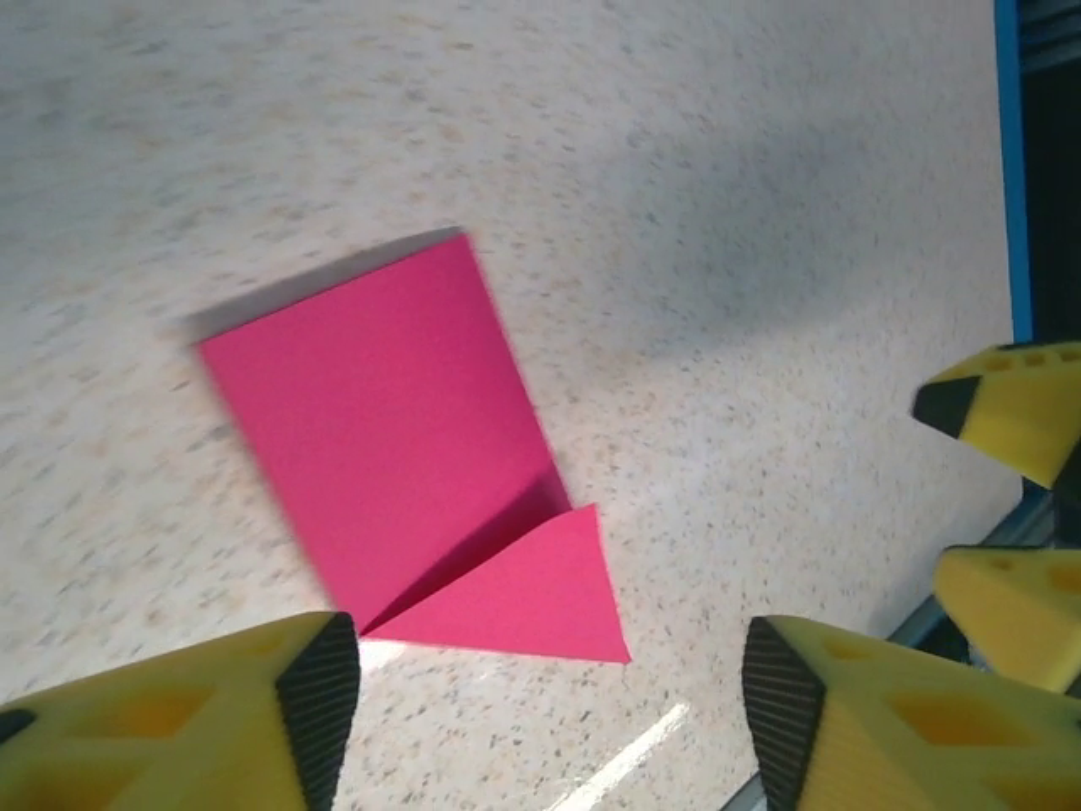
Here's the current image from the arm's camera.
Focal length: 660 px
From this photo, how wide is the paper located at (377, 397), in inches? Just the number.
3.6
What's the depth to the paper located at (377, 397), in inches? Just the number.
8.2
